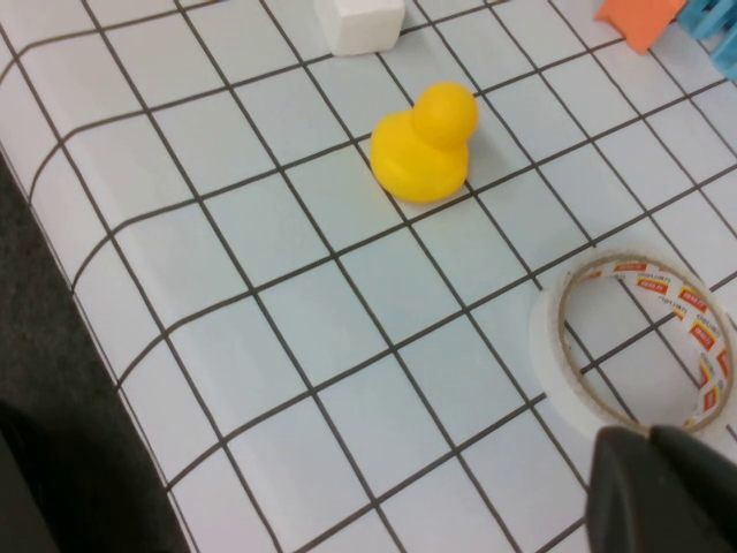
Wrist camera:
Query: the duck broader than 30 mm
Answer yes or no.
Result: Yes
